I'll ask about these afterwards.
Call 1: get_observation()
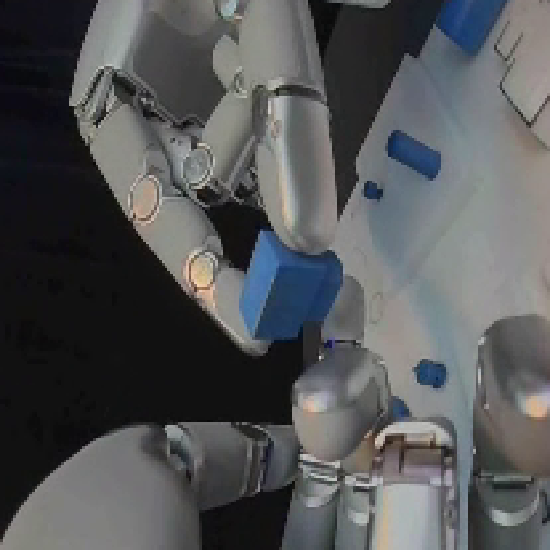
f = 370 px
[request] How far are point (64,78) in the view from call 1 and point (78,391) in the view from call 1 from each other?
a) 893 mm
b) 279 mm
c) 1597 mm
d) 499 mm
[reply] a
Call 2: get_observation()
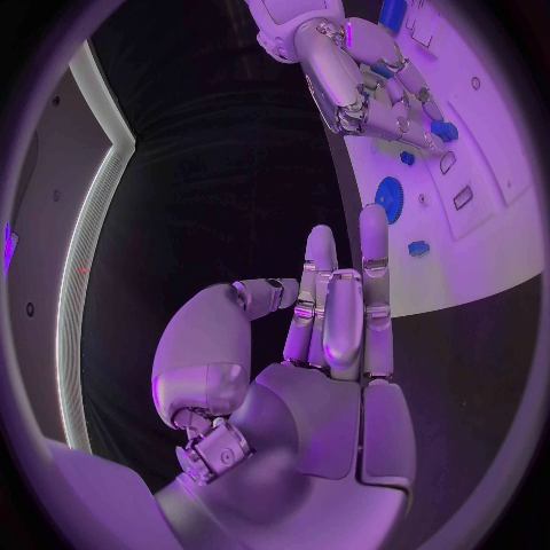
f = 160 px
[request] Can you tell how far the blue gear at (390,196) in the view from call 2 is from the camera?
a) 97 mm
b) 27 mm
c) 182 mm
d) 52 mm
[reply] c
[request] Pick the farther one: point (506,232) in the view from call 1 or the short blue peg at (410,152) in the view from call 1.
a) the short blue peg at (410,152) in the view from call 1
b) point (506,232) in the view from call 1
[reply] a
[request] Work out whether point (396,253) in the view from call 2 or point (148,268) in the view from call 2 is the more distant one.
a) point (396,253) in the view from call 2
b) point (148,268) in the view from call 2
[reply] b
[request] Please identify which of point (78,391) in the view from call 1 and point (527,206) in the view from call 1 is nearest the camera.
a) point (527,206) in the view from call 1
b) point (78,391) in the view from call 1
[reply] a
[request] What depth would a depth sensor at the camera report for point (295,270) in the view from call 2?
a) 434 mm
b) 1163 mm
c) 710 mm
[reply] c
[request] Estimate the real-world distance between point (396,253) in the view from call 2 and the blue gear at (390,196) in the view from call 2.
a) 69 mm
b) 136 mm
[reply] a
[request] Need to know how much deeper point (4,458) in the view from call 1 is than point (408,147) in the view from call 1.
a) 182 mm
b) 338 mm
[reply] b
